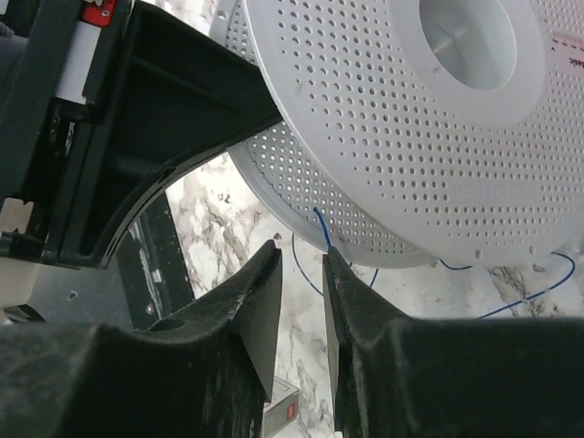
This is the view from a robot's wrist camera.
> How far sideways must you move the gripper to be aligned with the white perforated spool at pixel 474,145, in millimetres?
67 mm to the right
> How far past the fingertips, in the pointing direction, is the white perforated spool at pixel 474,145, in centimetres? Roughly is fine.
3 cm
